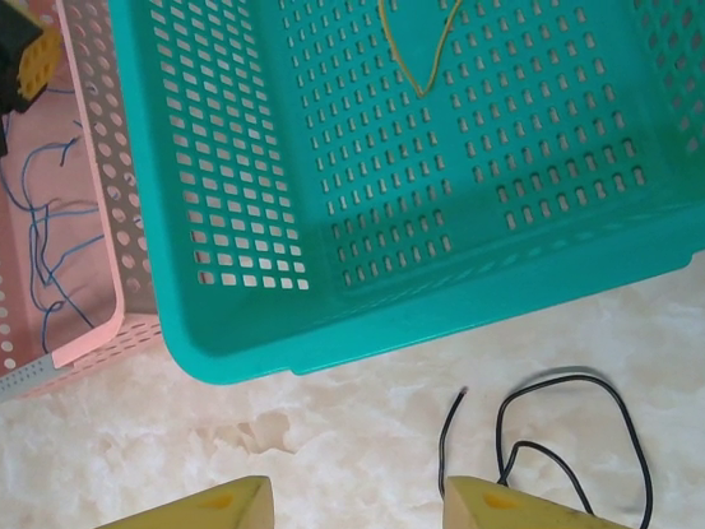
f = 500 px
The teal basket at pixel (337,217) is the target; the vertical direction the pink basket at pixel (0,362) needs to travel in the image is up.
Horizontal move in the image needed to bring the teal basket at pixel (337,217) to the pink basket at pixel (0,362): left.
